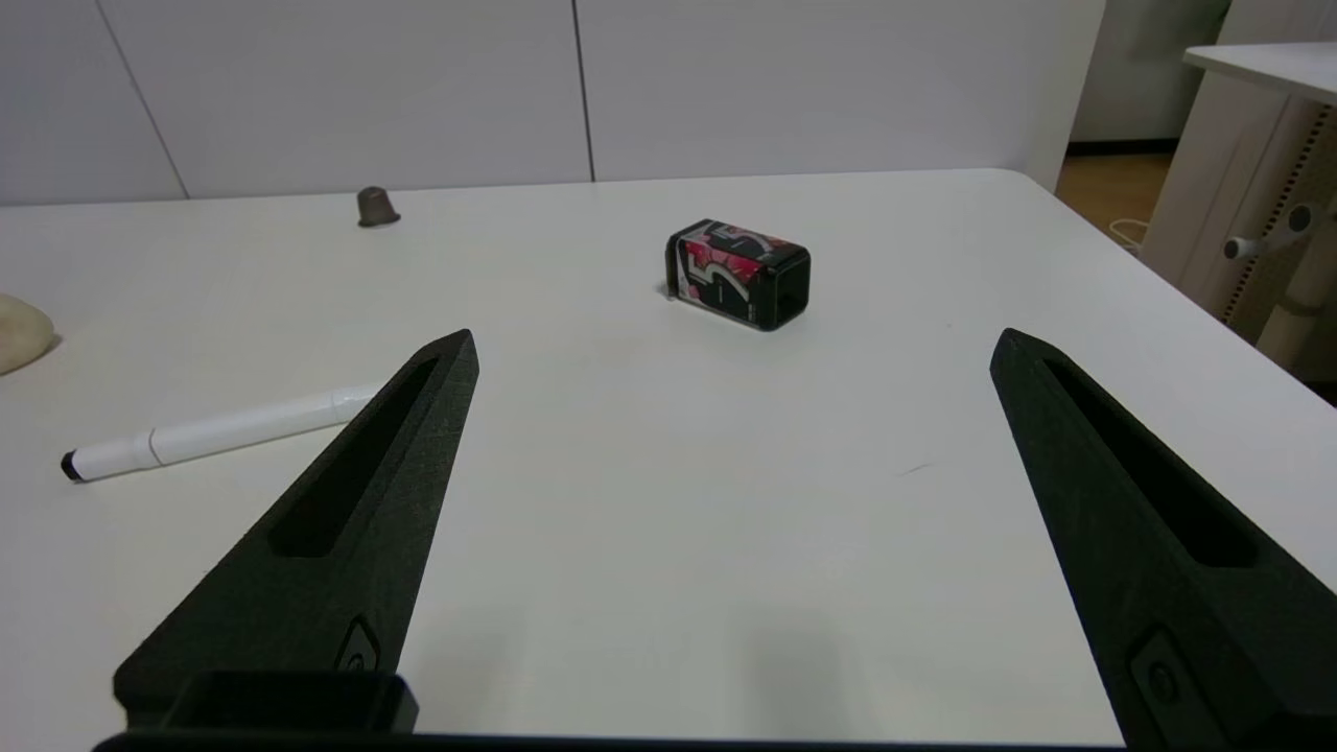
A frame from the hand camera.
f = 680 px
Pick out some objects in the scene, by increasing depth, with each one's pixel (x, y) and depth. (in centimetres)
- white marker pen: [158, 447]; 31.6 cm
- black rectangular box: [760, 281]; 38.2 cm
- beige round object: [26, 333]; 40.6 cm
- white cabinet: [677, 88]; 59.1 cm
- white cabinet: [245, 97]; 60.7 cm
- white cabinet: [74, 125]; 62.8 cm

